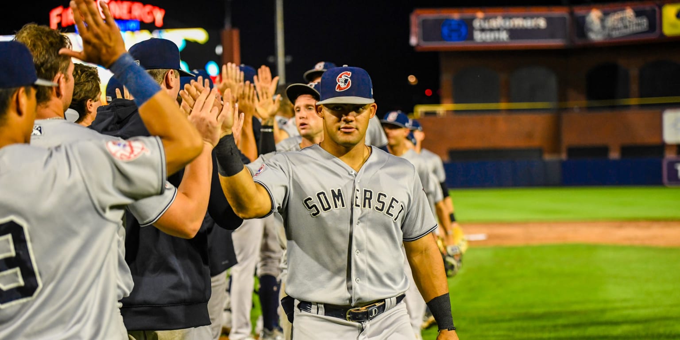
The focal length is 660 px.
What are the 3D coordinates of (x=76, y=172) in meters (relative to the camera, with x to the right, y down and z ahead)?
(-0.75, 0.01, 1.89)

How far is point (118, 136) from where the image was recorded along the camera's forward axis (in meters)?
2.80

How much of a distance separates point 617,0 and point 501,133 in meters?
9.89

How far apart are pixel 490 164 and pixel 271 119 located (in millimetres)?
27182

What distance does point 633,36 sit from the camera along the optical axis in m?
32.3

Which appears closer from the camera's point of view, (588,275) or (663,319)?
(663,319)

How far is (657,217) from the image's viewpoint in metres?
18.0

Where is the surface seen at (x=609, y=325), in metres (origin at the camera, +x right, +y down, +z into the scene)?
(2.82, 1.63, 6.92)

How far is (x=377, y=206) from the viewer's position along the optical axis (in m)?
3.21

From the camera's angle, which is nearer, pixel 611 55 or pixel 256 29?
pixel 611 55

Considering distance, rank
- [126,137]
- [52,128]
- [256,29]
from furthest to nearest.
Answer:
[256,29], [126,137], [52,128]

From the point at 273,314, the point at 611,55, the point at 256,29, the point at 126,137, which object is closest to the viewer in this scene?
the point at 126,137

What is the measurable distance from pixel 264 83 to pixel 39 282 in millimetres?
2535

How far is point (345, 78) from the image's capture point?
3.31 metres

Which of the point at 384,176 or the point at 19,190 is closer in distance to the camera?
the point at 19,190

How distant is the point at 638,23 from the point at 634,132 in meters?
5.27

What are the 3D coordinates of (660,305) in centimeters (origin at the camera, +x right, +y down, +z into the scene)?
(382, 161, 788)

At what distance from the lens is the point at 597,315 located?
7.41m

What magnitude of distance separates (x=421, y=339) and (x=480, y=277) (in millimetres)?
4328

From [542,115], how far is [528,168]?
4337 millimetres

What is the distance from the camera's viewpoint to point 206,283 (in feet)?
10.1

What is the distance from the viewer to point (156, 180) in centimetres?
196

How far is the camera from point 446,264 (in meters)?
6.39
